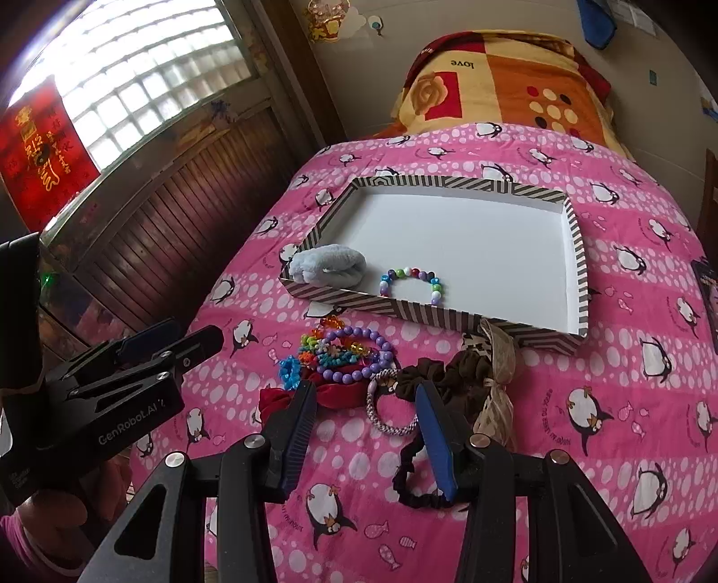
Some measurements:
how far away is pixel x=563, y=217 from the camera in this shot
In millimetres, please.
around 279 millimetres
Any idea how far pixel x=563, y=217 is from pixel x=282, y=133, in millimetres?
around 703 millimetres
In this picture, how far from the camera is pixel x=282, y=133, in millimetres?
around 617 millimetres
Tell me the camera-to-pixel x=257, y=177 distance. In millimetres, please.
around 600 millimetres
